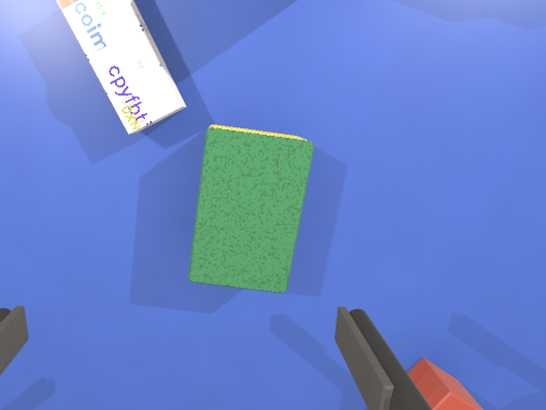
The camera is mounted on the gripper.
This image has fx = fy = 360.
<question>How do I reposition the tool tip sideways and up or down so it's aimed at the cube at (447, 400)?
Options: right 15.5 centimeters, then up 12.1 centimeters | right 15.5 centimeters, then down 12.1 centimeters | left 15.5 centimeters, then up 12.1 centimeters | left 15.5 centimeters, then down 12.1 centimeters</question>
<answer>right 15.5 centimeters, then down 12.1 centimeters</answer>
<question>How far is it, along the gripper's heading, from the fingertips to the sponge at (248, 208)?
Options: 9.2 centimeters | 20.1 centimeters</question>
<answer>9.2 centimeters</answer>
<question>The gripper should point straight at the sponge at (248, 208). How far must it move in each in-plane direction?
Options: left 2.7 centimeters, then up 0.6 centimeters | right 2.7 centimeters, then up 0.6 centimeters</question>
<answer>right 2.7 centimeters, then up 0.6 centimeters</answer>
<question>How far do the arm's fingertips sit from the box at (118, 44)?
Options: 7.0 centimeters | 14.7 centimeters | 3.3 centimeters</question>
<answer>14.7 centimeters</answer>
<question>Before grasping the spot at (522, 82), what lateral and vertical alignment move is needed?
Options: left 19.3 centimeters, then up 7.1 centimeters | right 19.3 centimeters, then down 7.1 centimeters | right 19.3 centimeters, then up 7.1 centimeters | left 19.3 centimeters, then down 7.1 centimeters</question>
<answer>right 19.3 centimeters, then up 7.1 centimeters</answer>
<question>Do the fingers need to come up or go down in the wrist cam's view to aim at the spot at (92, 179)?
Options: down | up</question>
<answer>up</answer>
<question>Tell me the sideways offset of the spot at (92, 179) relative to the end effector.
Options: left 7.0 centimeters | right 7.0 centimeters</question>
<answer>left 7.0 centimeters</answer>
